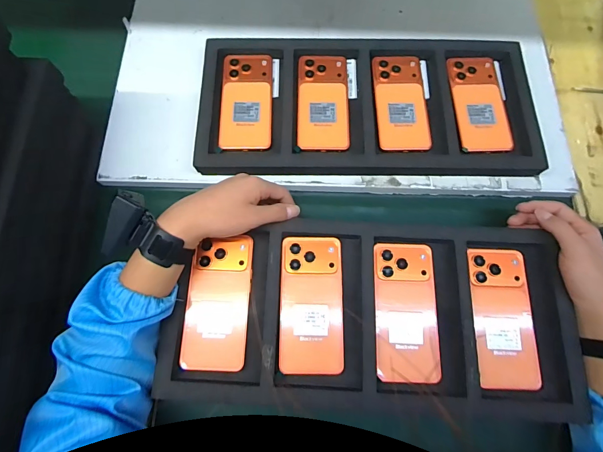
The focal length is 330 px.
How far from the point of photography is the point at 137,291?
0.358m

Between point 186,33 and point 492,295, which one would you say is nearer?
point 492,295

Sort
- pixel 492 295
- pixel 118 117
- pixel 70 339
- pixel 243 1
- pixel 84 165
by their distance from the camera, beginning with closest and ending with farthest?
pixel 70 339
pixel 492 295
pixel 84 165
pixel 118 117
pixel 243 1

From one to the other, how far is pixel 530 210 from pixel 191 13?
2.002 feet

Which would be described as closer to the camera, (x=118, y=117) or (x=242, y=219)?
(x=242, y=219)

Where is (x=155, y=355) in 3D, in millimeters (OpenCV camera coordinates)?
(-170, 151, 390)

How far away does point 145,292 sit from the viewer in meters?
0.360

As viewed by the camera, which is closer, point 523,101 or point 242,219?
point 242,219

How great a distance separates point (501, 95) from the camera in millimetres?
509

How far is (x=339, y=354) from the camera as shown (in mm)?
397

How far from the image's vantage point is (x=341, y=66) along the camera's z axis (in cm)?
51.5

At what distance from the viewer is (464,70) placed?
0.513 metres

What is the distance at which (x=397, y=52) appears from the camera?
1.676 feet

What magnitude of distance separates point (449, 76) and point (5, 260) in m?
0.612

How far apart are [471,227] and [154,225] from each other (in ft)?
1.286

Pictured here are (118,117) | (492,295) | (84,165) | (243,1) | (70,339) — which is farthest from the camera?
(243,1)

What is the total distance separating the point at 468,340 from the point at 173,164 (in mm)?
459

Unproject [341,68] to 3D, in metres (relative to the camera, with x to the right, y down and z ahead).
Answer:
(0.062, -0.243, 0.514)

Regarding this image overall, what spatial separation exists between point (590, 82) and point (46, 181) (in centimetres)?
81.1

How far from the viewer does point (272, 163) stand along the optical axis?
0.463 meters

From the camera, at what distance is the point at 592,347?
38.2cm

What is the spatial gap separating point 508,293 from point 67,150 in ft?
1.915

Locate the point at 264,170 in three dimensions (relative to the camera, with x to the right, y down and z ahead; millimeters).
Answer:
(-52, -77, 464)
